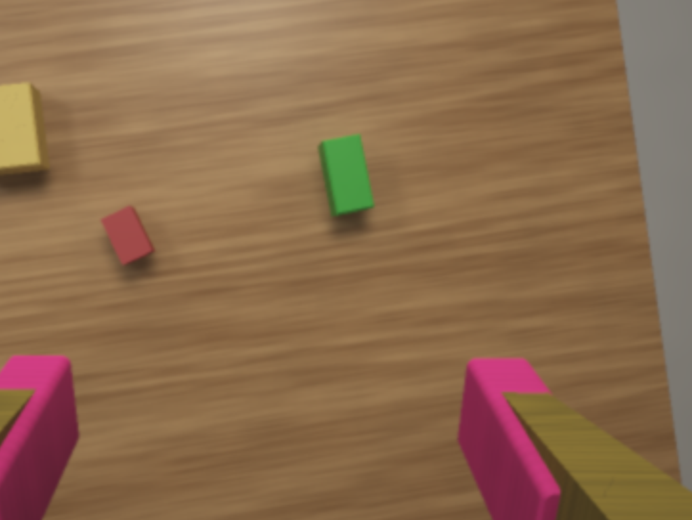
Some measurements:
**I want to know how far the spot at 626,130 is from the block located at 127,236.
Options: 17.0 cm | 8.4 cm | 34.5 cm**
34.5 cm

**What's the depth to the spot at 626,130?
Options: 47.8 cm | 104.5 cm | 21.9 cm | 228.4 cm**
47.8 cm

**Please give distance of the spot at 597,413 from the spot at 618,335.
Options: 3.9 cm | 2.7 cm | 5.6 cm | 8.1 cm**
5.6 cm

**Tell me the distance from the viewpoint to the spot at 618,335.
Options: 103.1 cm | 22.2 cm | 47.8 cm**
47.8 cm

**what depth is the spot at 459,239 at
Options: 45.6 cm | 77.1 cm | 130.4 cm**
45.6 cm

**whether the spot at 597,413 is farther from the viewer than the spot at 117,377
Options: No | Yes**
Yes

